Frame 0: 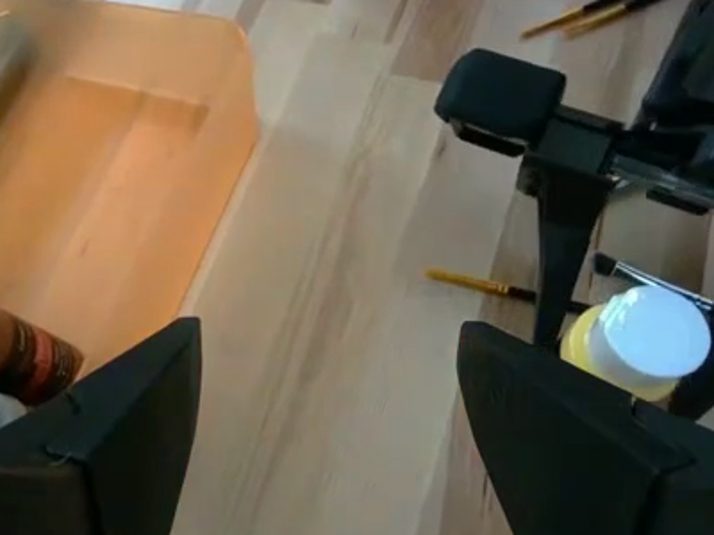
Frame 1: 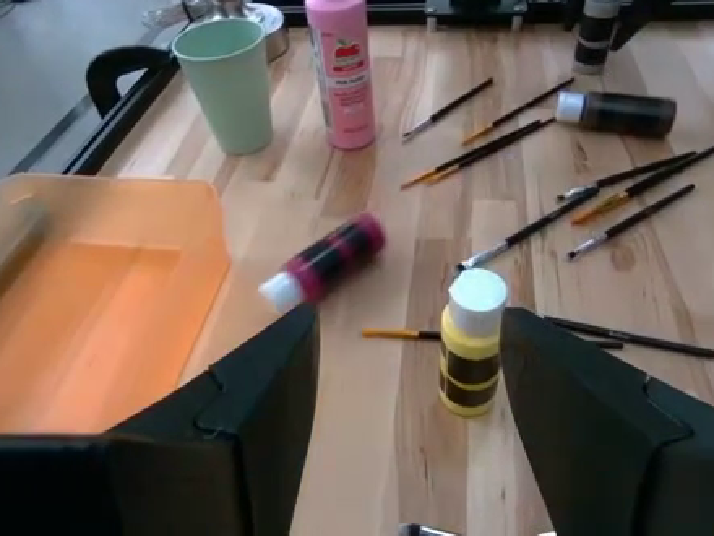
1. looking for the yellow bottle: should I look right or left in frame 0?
Right
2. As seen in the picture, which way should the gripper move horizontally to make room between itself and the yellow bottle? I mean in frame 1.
Left
